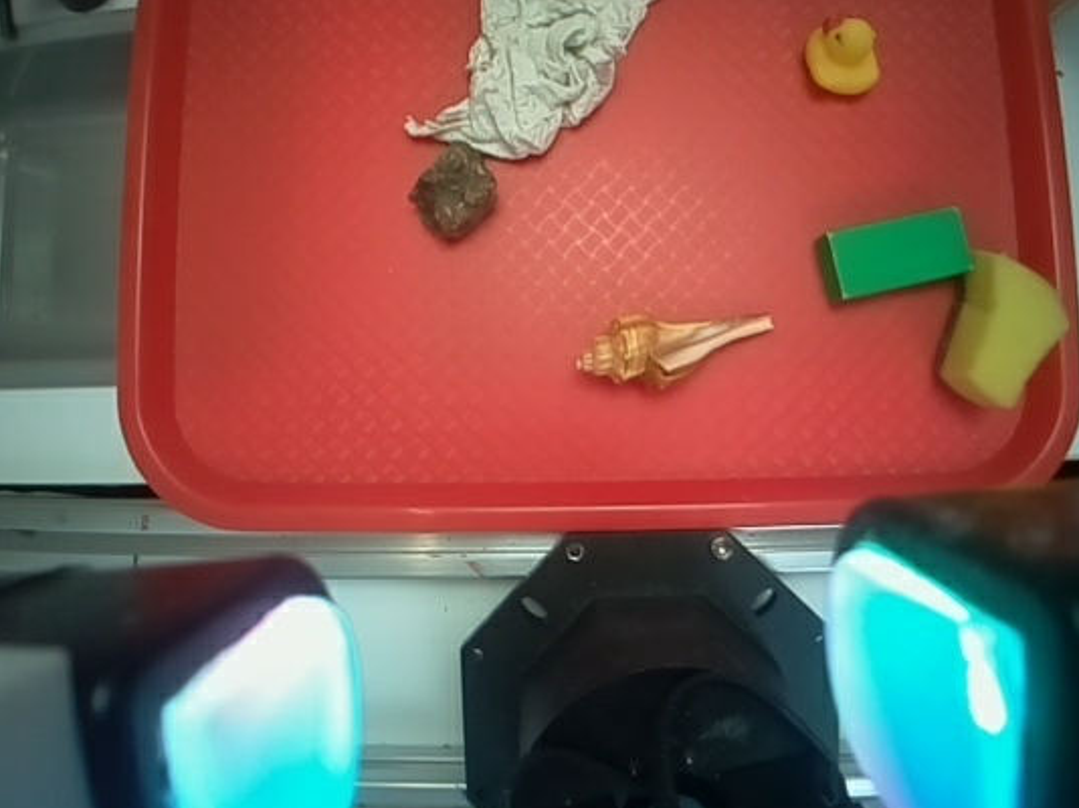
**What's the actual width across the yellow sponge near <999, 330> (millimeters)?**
approx. 42 millimeters

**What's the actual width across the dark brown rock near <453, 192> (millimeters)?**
approx. 36 millimeters

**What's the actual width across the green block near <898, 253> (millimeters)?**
approx. 29 millimeters

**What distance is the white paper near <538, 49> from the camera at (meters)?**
approx. 0.282 meters

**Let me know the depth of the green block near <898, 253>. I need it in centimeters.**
approx. 27.9 centimeters

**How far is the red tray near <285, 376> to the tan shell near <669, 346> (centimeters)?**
approx. 16.0 centimeters

